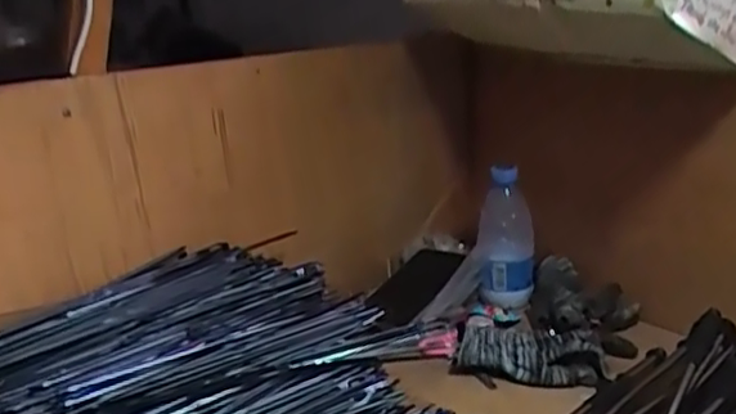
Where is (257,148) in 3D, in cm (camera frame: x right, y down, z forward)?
(-11.2, -5.9, 75.4)

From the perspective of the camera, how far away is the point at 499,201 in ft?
2.63

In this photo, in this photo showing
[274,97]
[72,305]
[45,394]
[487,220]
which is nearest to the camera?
[45,394]

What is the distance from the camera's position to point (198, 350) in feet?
1.86

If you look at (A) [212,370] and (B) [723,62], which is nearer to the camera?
(A) [212,370]

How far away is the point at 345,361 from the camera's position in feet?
1.87

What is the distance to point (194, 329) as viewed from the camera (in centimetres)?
59.2

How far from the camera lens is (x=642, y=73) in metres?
0.65

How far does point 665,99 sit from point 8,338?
0.58 m

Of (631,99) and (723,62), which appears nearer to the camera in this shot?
(723,62)

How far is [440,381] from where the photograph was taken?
0.71 m

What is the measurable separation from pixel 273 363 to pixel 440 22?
0.43 m

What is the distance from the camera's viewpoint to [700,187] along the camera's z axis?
2.249 feet

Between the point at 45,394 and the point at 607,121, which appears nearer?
the point at 45,394

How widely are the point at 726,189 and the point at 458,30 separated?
0.32 meters

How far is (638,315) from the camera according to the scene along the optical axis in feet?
2.51

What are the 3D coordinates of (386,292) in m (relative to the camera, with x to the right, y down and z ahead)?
(0.021, 0.095, 0.822)

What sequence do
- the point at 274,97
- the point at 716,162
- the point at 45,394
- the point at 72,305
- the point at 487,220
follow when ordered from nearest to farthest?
the point at 45,394 → the point at 72,305 → the point at 716,162 → the point at 274,97 → the point at 487,220

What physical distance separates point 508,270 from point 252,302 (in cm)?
31.6

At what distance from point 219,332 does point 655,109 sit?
0.44m

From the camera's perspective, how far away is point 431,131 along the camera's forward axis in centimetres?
95.8

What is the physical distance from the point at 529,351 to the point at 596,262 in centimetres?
20.7

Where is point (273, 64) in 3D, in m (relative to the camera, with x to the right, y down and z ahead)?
(-0.090, -0.135, 0.705)
